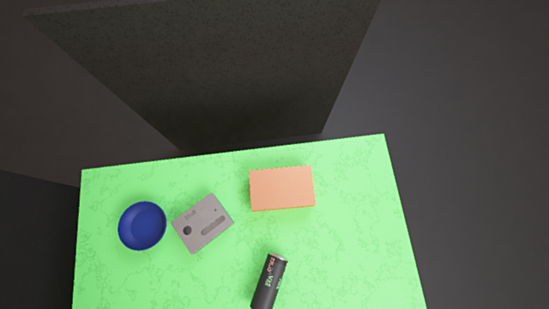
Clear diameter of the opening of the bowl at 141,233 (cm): 11.8 cm
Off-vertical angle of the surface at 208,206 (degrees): 90 degrees
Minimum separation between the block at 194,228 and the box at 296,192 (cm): 5.4 cm
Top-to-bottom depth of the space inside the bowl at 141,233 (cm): 2.6 cm
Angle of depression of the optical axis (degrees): 74 degrees
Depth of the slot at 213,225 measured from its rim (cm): 1.1 cm
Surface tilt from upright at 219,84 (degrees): 0 degrees
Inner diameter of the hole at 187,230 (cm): 2.3 cm
